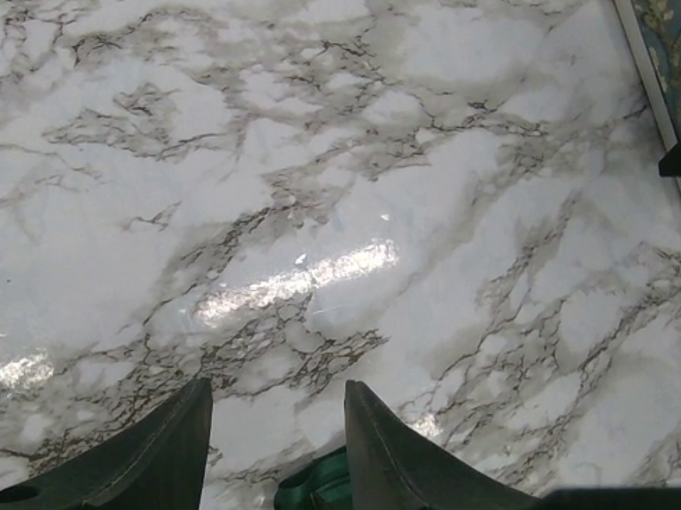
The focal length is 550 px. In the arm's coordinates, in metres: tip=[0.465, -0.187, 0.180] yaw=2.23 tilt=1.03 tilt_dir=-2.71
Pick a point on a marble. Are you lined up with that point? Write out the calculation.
Marble: at (273, 191)
Going straight down, the gripper lands at: (184, 390)
Gap right in the image ≈ 0.048 m
Gap up in the image ≈ 0.116 m
Image right, in the arm's axes = (cos(yaw), sin(yaw)) = (cos(2.23), sin(2.23)) = (-0.612, 0.790)
Image up, in the arm's axes = (-sin(yaw), cos(yaw)) = (-0.790, -0.612)
Move = gap right * image right + gap up * image up = 0.048 * (-0.612, 0.790) + 0.116 * (-0.790, -0.612) = (-0.121, -0.033) m
New position = tip + move = (0.465, -0.187) + (-0.121, -0.033) = (0.344, -0.220) m
Distance to move = sqrt((-0.121)^2 + (-0.033)^2) = 0.125 m
Lined up (within 0.02 m)? 0.125 >= 0.02, so no
